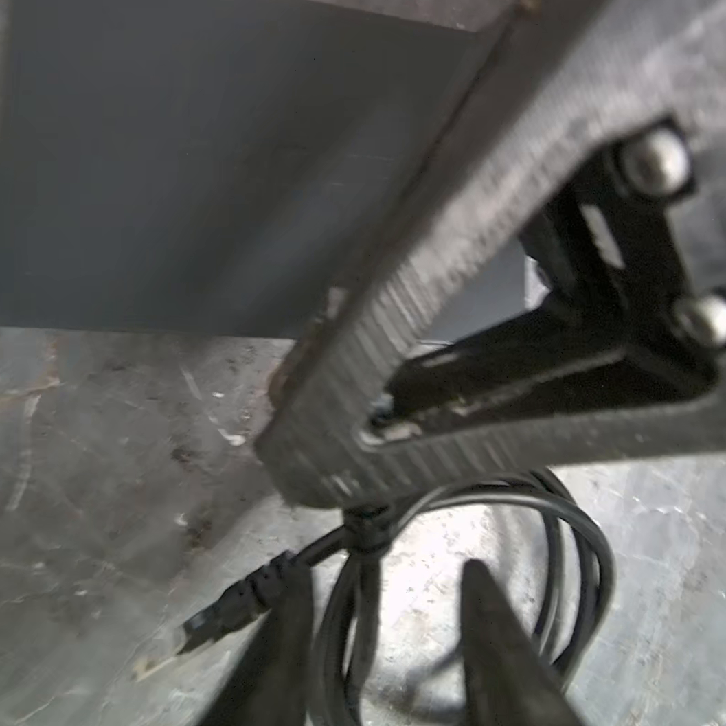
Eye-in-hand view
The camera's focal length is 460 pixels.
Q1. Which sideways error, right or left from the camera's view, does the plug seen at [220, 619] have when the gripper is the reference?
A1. Left

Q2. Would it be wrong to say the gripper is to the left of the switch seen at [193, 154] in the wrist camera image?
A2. Yes

